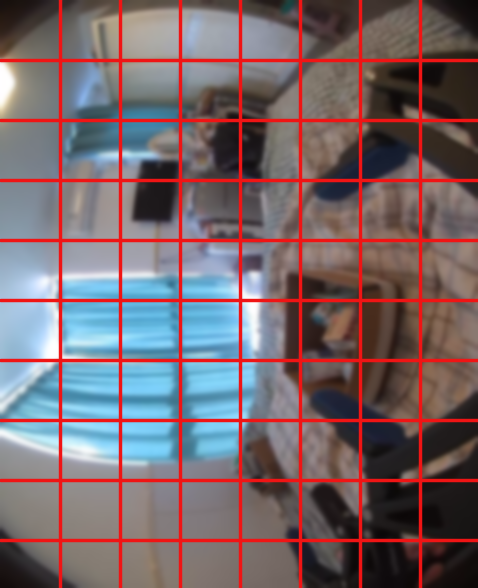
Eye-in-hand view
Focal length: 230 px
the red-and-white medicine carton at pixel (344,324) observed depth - 0.33 metres.
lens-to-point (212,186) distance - 2.01 metres.
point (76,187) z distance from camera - 1.76 metres.
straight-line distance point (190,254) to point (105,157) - 1.65 metres.
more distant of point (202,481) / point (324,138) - Point (202,481).
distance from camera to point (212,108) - 1.90 metres.
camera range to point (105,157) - 1.92 metres.
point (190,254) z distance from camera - 2.38 metres.
